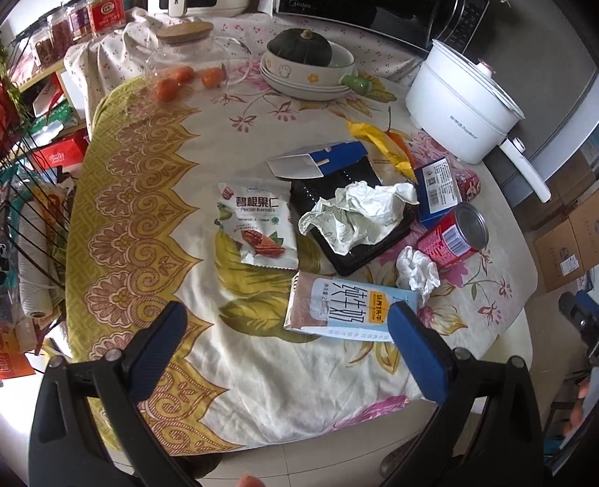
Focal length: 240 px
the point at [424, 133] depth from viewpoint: 378 mm
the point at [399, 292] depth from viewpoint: 199 mm
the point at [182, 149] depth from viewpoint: 255 mm
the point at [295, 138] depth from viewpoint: 300 mm
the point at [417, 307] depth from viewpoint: 209 mm
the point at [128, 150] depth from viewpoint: 239 mm
